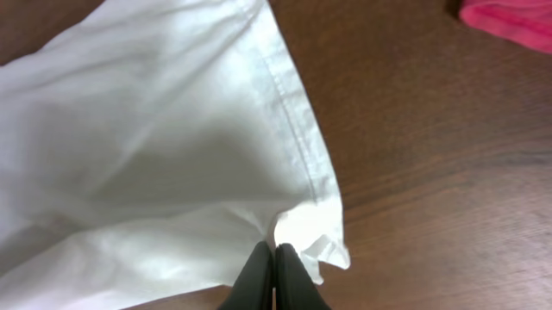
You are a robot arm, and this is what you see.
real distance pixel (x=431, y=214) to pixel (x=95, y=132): 299 millimetres
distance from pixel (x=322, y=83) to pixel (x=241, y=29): 78 millimetres
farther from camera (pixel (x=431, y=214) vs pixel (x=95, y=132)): pixel (x=95, y=132)
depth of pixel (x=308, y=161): 218 millimetres
